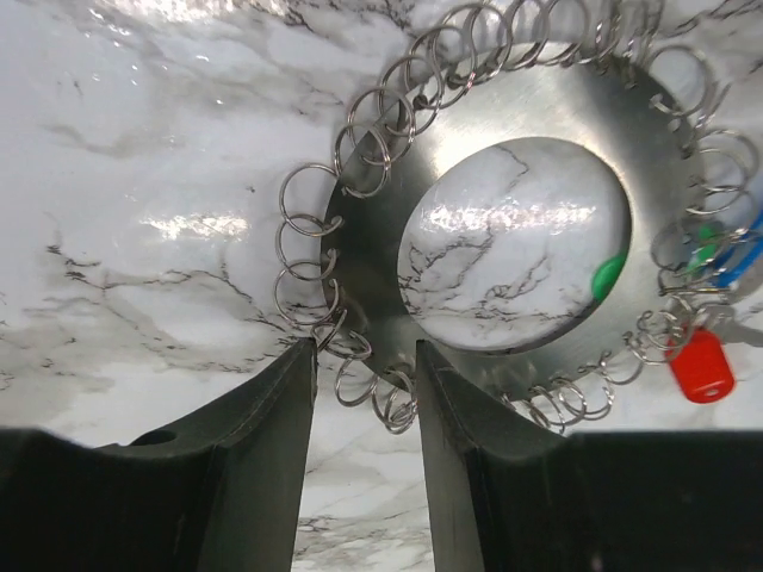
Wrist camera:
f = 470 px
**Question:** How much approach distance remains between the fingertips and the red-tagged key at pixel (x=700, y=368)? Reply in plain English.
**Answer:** For the fingertips to be even with the red-tagged key at pixel (x=700, y=368), the arm must advance 2.6cm.

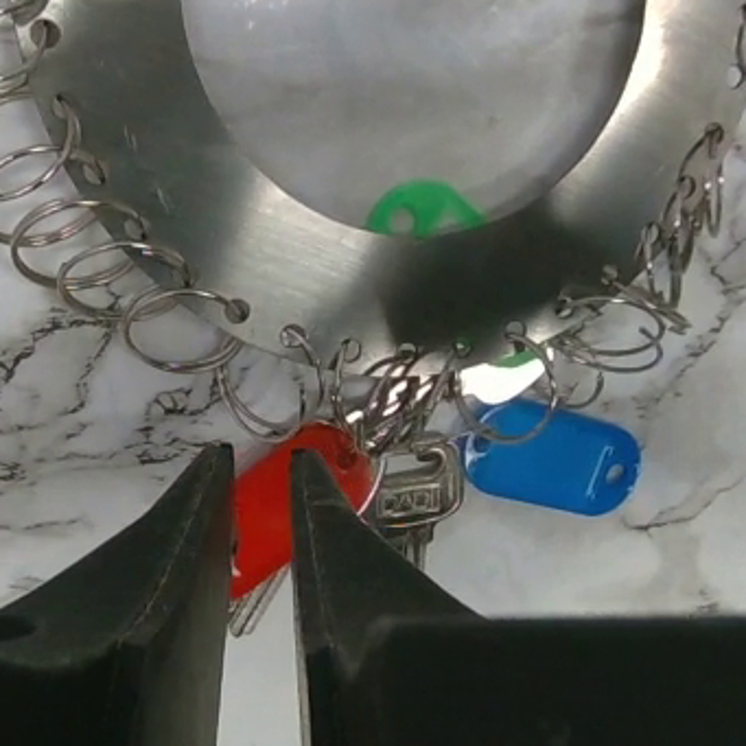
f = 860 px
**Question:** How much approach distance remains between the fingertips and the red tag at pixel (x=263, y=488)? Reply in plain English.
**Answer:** For the fingertips to be even with the red tag at pixel (x=263, y=488), the arm must advance 1.1cm.

